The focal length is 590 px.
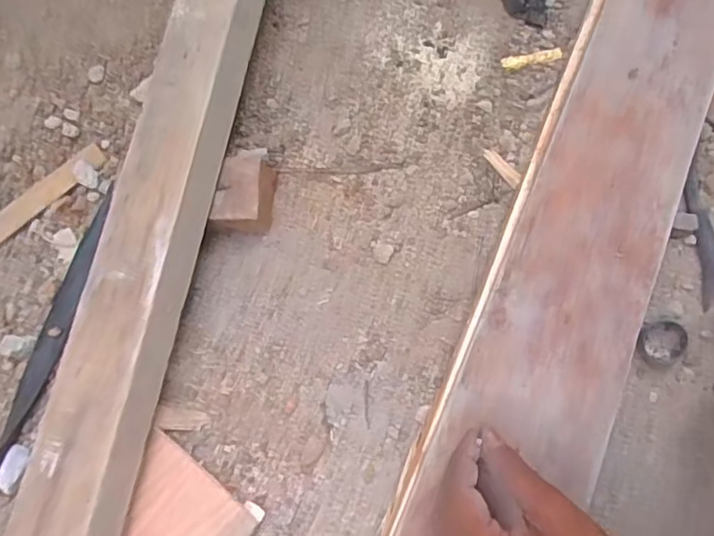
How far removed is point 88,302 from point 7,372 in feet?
0.40

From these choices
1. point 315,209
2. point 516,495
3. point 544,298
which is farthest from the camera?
point 315,209

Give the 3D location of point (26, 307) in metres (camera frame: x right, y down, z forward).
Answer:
(-0.272, 0.031, 0.550)

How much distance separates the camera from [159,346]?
46.8 cm

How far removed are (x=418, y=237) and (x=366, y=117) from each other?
0.417 ft

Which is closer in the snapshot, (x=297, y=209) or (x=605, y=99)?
(x=605, y=99)

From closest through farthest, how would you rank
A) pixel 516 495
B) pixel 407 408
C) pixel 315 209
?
pixel 516 495
pixel 407 408
pixel 315 209

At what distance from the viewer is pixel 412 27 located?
57.0cm

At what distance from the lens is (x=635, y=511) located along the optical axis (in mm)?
445

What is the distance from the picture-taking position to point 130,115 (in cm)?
58.2

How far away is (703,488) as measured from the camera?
0.44 meters

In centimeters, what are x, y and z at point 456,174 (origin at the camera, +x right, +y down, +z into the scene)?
(9.2, -8.5, 52.8)

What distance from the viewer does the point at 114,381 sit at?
454mm

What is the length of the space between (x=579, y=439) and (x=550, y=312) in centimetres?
9.5

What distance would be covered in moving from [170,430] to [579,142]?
40.3 centimetres

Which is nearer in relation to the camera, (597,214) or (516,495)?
(516,495)

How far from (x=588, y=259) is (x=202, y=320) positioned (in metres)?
0.32

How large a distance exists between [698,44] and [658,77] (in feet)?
0.20

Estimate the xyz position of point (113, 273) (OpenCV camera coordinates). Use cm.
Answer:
(-17.7, 0.2, 47.5)

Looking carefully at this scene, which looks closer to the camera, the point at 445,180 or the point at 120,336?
the point at 120,336

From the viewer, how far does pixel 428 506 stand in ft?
1.37

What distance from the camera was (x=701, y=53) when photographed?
0.49 meters

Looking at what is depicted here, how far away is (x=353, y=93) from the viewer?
0.56 metres
